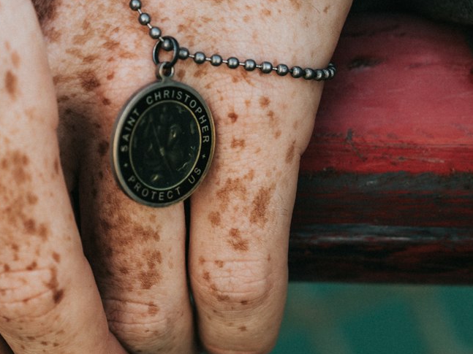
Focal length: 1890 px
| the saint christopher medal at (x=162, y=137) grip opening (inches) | 0.8 |
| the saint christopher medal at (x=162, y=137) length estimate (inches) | 1.3 |
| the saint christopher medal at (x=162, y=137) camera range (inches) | 14.4 |
